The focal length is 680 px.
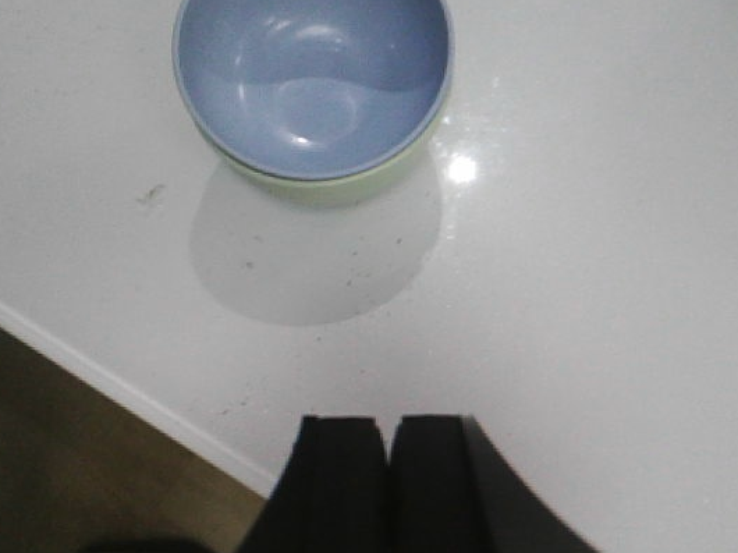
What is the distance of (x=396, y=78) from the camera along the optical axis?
0.381 meters

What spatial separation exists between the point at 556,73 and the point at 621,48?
4.4 centimetres

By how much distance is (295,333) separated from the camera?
1.166 ft

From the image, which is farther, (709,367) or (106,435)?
(106,435)

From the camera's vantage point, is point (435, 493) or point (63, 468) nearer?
point (435, 493)

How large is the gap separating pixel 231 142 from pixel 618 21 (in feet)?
0.826

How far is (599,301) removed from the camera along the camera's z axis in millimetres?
353

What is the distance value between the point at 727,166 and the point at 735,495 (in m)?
0.177

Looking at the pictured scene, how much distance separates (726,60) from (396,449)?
0.400m

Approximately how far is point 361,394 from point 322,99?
6.67 inches

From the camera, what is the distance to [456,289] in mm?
360

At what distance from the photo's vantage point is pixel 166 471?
1.064 metres

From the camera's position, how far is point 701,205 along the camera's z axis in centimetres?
37.2

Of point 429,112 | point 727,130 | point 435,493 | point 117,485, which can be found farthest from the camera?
point 117,485

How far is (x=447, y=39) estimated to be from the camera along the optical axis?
0.339 meters

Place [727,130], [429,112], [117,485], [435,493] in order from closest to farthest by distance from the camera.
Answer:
[435,493] → [429,112] → [727,130] → [117,485]

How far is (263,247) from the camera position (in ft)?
1.236

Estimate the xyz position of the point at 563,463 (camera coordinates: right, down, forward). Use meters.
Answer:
(0.091, 0.087, 0.321)

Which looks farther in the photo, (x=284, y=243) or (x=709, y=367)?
(x=284, y=243)

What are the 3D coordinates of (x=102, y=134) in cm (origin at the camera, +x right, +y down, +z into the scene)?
(-15.9, -8.5, 41.3)

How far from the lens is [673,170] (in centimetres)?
38.2

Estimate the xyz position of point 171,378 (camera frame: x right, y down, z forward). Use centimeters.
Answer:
(-10.0, 5.2, 35.0)

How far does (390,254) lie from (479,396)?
9.0 cm
